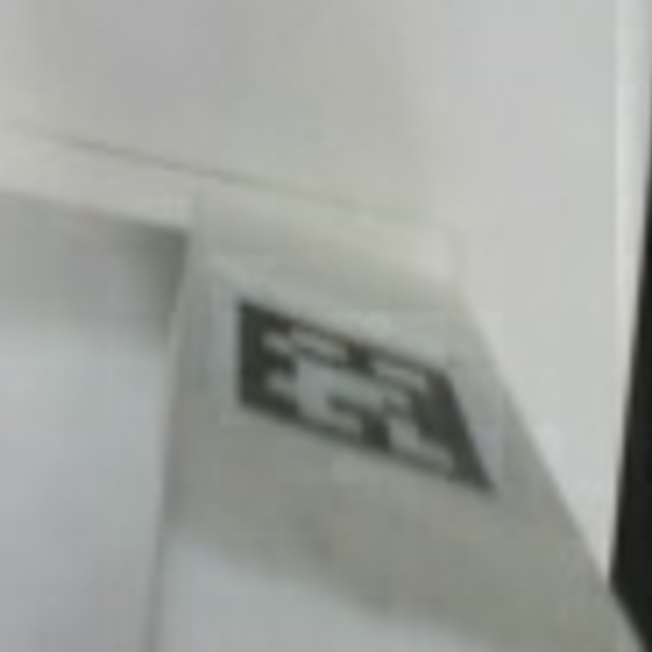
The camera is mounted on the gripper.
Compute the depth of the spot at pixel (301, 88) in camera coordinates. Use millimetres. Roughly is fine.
131
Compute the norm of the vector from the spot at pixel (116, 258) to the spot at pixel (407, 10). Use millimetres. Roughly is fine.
52
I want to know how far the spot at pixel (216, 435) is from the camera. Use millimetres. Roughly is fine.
82
